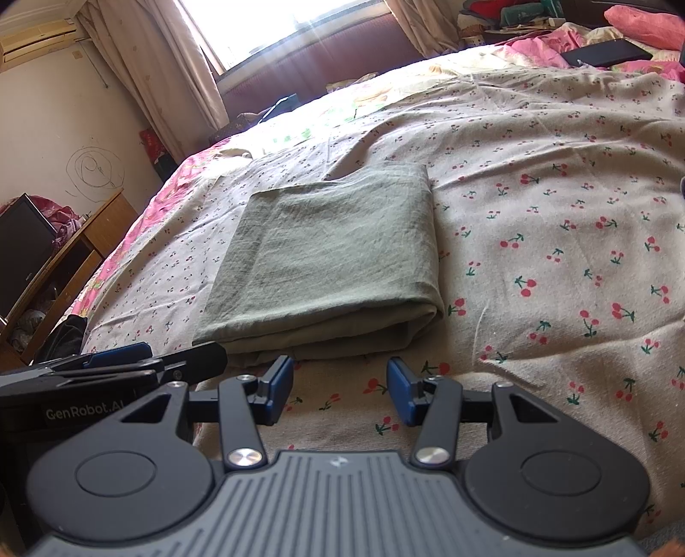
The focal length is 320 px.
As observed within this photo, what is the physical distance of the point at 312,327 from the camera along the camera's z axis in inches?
7.57

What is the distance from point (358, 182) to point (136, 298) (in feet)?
1.286

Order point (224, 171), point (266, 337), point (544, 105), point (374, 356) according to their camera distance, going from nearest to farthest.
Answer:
point (374, 356) < point (266, 337) < point (544, 105) < point (224, 171)

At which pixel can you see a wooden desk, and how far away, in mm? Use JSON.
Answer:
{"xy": [72, 256], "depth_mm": 1112}

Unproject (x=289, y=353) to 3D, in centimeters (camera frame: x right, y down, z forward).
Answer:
(-3.2, 4.4, 21.1)

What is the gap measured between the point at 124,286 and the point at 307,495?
59.4cm

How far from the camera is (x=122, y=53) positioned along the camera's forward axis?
5.084 ft

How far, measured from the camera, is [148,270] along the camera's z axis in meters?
0.497

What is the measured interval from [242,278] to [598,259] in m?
0.274

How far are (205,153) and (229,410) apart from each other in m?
1.506

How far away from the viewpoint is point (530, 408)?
0.223 feet

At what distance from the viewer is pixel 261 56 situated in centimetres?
177.8

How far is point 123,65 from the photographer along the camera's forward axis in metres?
1.613

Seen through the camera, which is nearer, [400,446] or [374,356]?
[400,446]

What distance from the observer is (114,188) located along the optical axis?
70.93 inches

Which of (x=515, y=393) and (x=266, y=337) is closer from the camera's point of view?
(x=515, y=393)

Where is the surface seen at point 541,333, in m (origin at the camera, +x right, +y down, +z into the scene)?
(0.107, 0.024, 0.141)

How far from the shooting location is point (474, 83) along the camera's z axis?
1.457 ft
